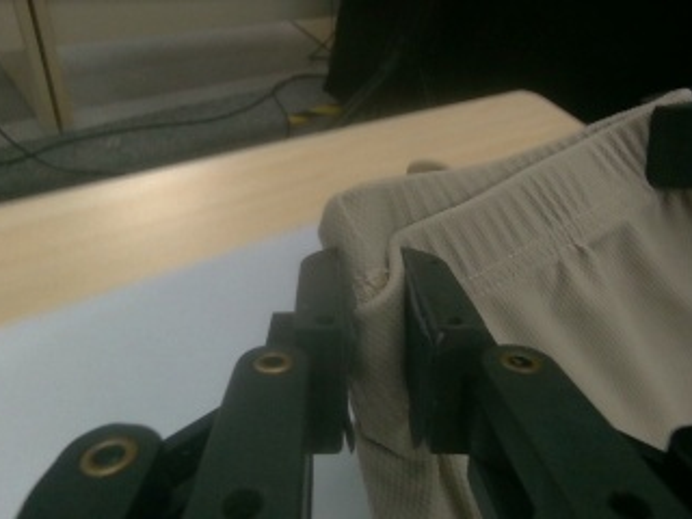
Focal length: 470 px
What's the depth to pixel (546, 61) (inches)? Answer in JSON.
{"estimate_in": 43.2}
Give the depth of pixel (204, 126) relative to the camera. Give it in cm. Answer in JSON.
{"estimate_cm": 142.2}
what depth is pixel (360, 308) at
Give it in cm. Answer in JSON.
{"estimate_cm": 9.4}
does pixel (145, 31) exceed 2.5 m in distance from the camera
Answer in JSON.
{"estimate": false}
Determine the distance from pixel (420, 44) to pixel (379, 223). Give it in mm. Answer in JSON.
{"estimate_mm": 1389}
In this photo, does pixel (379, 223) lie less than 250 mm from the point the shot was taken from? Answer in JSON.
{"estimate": true}
